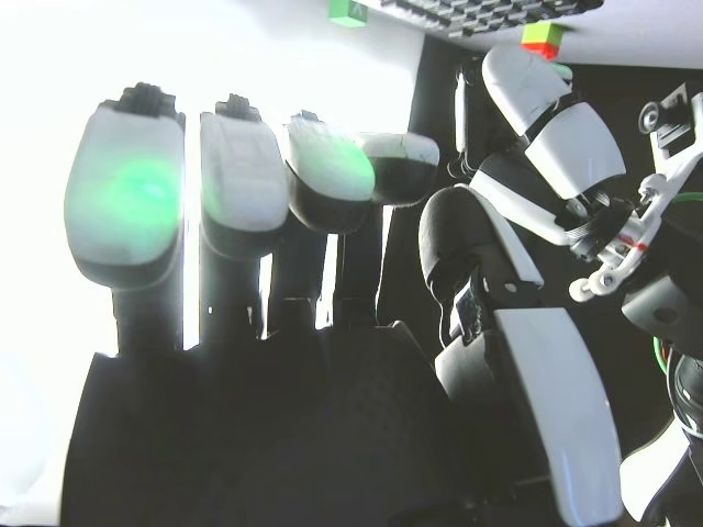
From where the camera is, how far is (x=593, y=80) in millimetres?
507

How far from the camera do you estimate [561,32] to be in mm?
345
